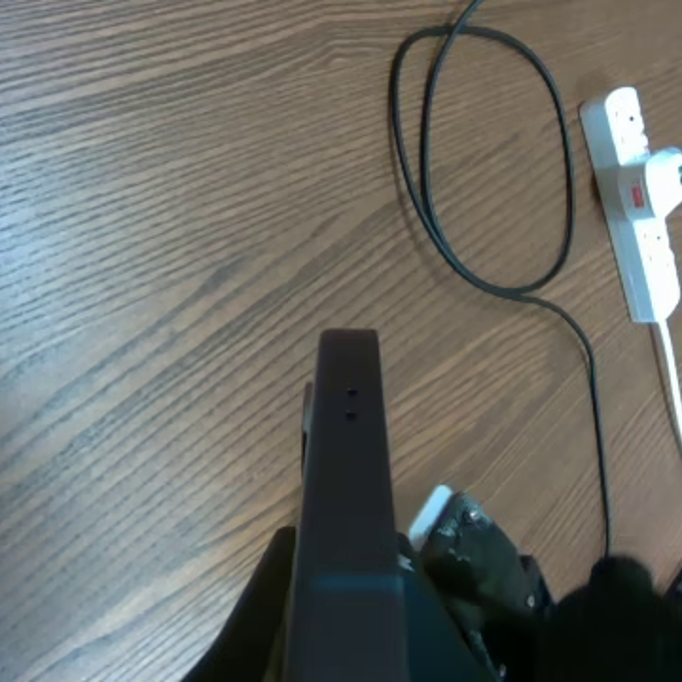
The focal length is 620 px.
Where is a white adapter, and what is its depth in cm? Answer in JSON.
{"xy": [641, 186], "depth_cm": 49.6}
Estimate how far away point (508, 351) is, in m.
0.46
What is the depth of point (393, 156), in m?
0.39
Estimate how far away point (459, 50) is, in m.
0.42
